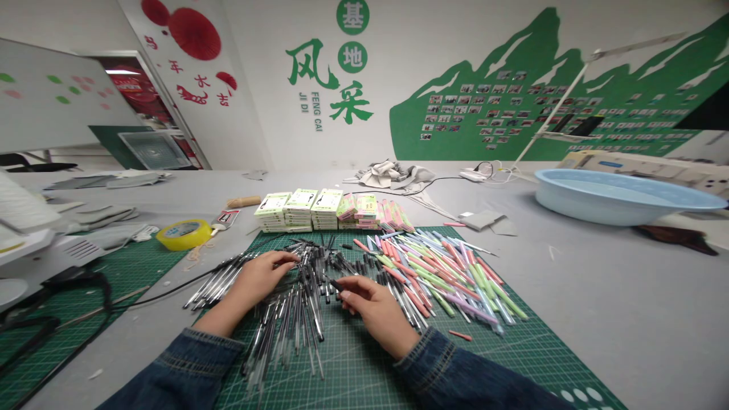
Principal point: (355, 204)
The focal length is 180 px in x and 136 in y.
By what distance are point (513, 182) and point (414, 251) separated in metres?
0.964

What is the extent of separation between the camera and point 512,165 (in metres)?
1.135

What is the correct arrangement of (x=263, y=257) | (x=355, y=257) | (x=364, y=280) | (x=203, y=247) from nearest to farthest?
1. (x=364, y=280)
2. (x=263, y=257)
3. (x=355, y=257)
4. (x=203, y=247)

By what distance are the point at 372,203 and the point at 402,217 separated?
0.366ft

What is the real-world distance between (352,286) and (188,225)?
594mm

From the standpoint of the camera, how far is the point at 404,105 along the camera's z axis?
250.0 centimetres

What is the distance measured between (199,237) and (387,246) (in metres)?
0.541

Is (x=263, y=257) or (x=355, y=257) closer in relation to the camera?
(x=263, y=257)

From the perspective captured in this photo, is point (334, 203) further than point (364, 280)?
Yes

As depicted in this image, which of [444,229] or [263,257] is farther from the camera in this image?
[444,229]

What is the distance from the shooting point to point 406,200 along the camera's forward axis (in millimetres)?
749

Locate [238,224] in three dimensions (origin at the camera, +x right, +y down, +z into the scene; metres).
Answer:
(-0.404, 0.091, 0.609)

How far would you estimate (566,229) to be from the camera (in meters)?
0.590

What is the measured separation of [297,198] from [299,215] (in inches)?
3.36

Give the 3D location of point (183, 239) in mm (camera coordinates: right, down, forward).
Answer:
(-477, 129, 488)

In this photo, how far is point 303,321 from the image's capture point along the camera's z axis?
309mm

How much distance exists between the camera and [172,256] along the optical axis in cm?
47.7

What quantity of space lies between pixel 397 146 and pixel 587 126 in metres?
2.444

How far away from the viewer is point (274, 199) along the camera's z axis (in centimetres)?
56.8

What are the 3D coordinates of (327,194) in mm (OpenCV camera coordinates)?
(-93, -44, 603)

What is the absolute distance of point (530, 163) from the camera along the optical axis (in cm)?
118.8

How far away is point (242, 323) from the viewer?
310 millimetres

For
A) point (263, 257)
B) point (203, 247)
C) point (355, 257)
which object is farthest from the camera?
point (203, 247)
